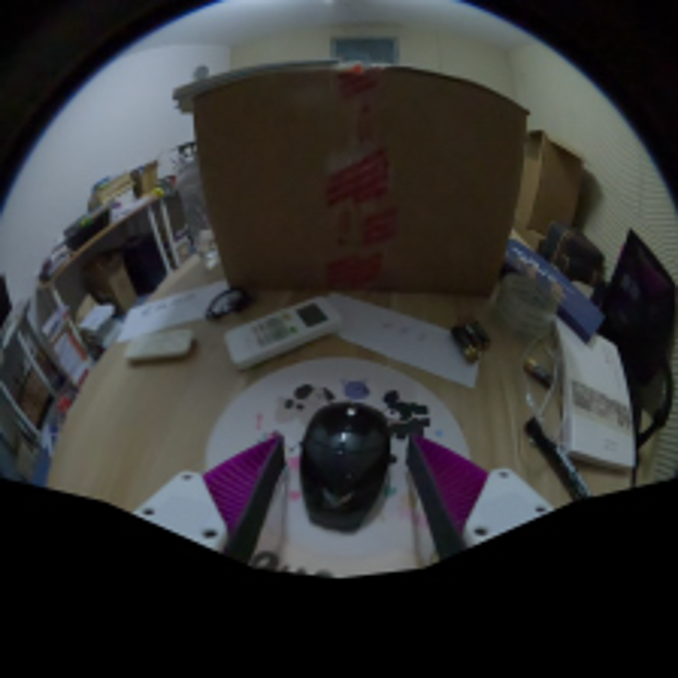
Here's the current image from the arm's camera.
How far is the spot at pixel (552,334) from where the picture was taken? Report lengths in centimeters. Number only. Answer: 30.6
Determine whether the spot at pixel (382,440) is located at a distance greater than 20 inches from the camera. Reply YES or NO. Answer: NO.
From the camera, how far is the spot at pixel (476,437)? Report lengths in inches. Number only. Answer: 8.4
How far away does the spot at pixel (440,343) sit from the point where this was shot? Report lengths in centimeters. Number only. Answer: 30.3
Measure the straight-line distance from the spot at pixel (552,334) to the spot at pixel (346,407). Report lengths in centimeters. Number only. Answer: 34.6
